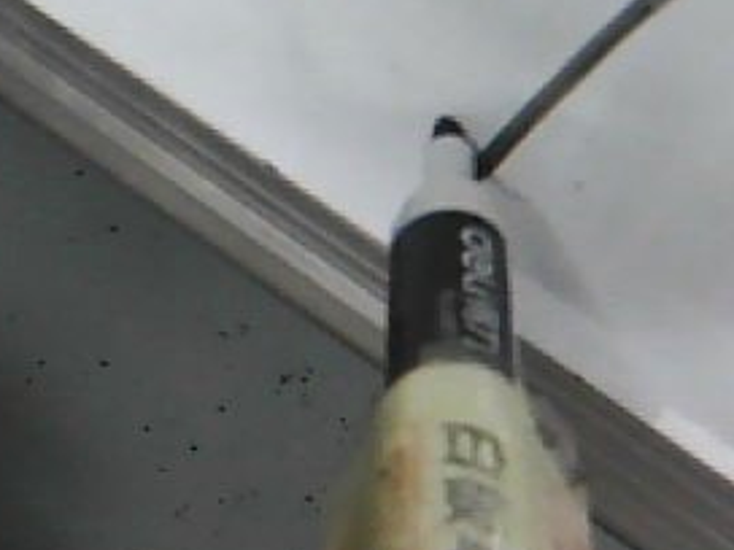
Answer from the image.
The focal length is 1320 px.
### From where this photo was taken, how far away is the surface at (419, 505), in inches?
5 inches

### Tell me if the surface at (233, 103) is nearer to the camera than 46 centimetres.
yes

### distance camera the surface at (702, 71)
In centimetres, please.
16 centimetres

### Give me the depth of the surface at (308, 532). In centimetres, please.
105 centimetres

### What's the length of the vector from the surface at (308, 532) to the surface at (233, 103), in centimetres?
87 centimetres

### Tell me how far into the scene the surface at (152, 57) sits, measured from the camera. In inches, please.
8 inches

